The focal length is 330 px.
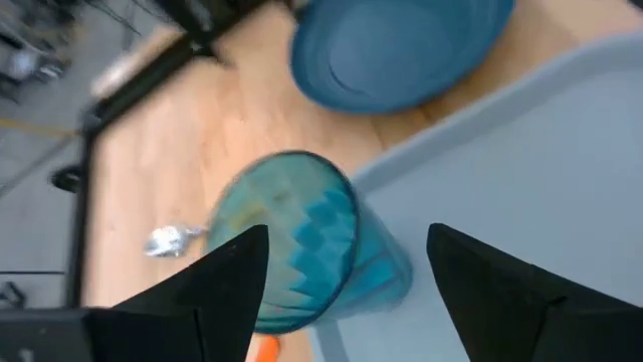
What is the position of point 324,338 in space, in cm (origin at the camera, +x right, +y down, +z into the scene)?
(0.0, 12.8, 27.0)

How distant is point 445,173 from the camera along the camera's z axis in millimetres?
281

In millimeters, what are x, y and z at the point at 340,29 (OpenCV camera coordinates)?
(19, -187, 392)

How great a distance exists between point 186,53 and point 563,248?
0.577 metres

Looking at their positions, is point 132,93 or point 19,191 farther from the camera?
point 19,191

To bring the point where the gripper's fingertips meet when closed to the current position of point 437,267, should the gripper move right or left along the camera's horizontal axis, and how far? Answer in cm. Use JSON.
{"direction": "right", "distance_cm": 2.5}

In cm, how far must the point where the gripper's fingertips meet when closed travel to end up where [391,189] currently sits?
19.8

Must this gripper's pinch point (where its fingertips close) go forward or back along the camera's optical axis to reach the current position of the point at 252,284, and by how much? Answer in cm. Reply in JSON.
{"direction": "back", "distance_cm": 2.7}

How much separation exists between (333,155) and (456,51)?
6.06 inches

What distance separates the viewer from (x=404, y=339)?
0.836 feet

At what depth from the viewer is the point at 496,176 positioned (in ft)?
0.856

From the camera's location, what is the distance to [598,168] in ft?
0.755

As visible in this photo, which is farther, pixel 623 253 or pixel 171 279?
pixel 623 253

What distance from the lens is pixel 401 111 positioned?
32.5 centimetres

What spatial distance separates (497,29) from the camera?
273mm

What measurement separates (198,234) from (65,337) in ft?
1.301

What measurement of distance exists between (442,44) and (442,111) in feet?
0.231

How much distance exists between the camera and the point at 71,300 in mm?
470

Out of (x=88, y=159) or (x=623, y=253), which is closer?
(x=623, y=253)

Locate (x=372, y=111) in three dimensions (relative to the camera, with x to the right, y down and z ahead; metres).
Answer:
(0.045, -0.070, 0.310)

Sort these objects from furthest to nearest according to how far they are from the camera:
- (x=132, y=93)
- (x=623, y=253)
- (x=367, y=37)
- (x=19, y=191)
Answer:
1. (x=19, y=191)
2. (x=132, y=93)
3. (x=367, y=37)
4. (x=623, y=253)

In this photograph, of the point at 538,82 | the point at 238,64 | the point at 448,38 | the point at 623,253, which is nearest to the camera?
the point at 623,253

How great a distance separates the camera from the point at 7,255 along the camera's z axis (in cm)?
257.8

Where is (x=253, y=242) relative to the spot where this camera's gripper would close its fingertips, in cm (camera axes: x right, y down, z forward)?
(-2.9, -0.3, -2.2)

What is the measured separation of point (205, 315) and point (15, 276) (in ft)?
10.931

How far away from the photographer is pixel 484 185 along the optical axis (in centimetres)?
26.3

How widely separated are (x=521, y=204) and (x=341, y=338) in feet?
0.596
